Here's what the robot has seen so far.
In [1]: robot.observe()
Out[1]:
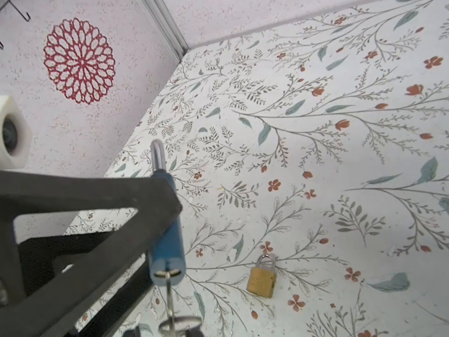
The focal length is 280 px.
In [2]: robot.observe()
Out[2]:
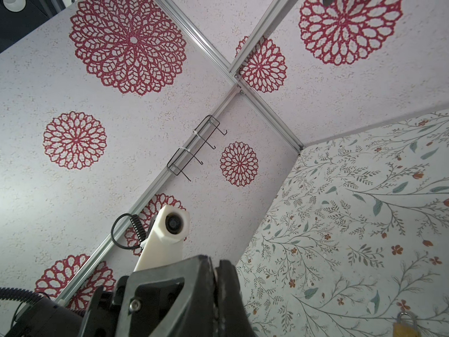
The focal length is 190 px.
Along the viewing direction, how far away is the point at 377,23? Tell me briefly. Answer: Roughly 0.422 m from the viewpoint.
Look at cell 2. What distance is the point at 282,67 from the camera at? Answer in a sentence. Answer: That's 0.638 m.
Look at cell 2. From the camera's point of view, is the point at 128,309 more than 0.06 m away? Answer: yes
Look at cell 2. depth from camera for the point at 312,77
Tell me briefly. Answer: 0.599 m.
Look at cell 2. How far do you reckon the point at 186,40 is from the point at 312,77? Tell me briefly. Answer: Around 0.491 m.
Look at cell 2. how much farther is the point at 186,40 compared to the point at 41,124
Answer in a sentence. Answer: It's 0.200 m deeper.
